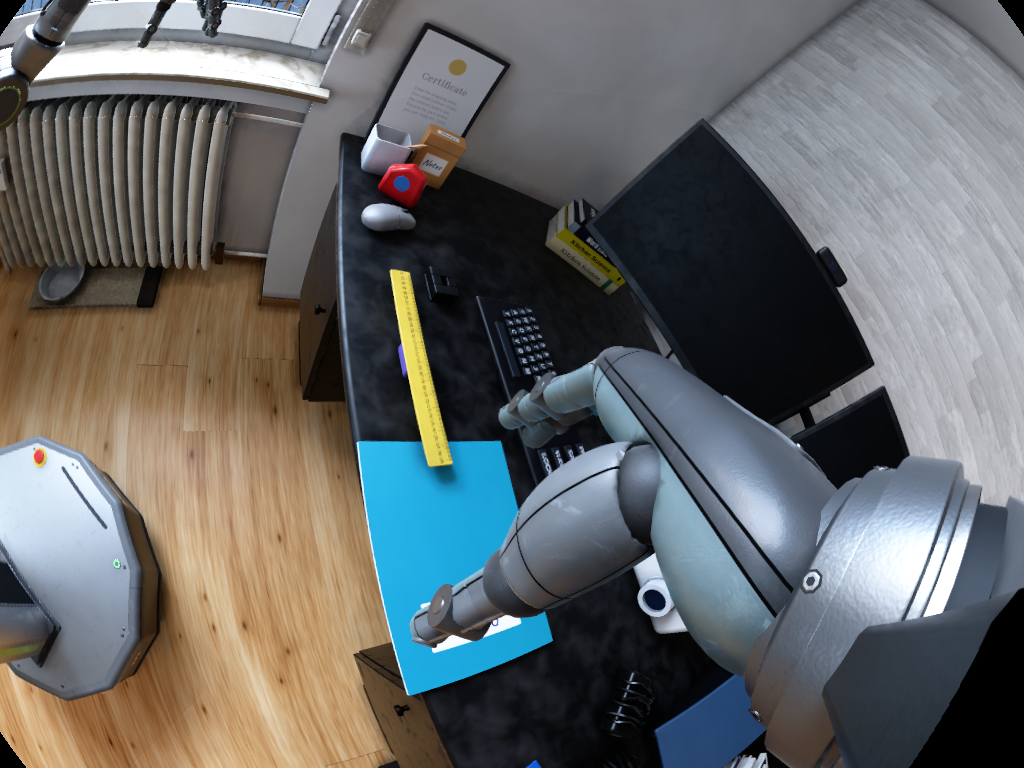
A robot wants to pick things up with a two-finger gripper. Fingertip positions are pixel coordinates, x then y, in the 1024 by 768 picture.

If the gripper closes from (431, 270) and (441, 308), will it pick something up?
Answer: Yes

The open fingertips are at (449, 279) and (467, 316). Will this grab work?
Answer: No

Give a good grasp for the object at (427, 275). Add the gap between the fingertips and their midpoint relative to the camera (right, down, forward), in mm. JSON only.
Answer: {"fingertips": [[421, 273], [456, 304]], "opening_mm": 82, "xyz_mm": [-124, -161, 610]}

